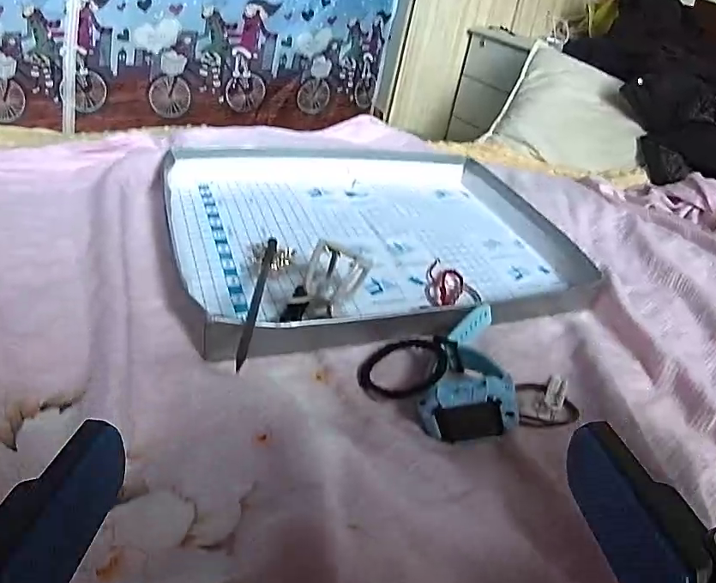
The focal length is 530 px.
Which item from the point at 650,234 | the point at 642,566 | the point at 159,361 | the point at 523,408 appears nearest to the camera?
the point at 642,566

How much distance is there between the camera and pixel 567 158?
36.44 inches

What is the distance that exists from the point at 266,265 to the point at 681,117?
89.0cm

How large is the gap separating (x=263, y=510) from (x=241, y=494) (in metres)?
0.01

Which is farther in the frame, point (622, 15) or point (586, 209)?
point (622, 15)

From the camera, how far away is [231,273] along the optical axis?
1.246 feet

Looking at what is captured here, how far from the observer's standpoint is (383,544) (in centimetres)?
19.5

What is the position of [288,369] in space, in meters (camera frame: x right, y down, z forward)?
(-0.042, 0.048, 0.320)

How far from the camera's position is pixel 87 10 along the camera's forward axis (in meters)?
0.83

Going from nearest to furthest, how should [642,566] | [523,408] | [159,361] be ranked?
1. [642,566]
2. [159,361]
3. [523,408]

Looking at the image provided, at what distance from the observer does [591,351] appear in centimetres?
38.1

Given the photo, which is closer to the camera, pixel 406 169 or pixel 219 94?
pixel 406 169

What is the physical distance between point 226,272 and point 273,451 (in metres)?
0.18

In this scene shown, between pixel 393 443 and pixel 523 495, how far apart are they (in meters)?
0.07

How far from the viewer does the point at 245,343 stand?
0.999 feet

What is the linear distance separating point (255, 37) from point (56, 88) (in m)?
0.45

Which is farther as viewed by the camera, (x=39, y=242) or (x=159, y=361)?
(x=39, y=242)

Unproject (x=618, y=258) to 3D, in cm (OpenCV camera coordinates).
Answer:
(28.9, -3.4, 53.3)

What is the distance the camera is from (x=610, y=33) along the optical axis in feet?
3.77

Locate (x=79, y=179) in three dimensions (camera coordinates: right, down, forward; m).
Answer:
(-0.248, -0.098, 0.415)

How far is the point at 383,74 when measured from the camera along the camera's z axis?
1325 millimetres

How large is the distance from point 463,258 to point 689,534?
41.3 centimetres

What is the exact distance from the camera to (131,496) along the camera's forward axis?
18.8 centimetres
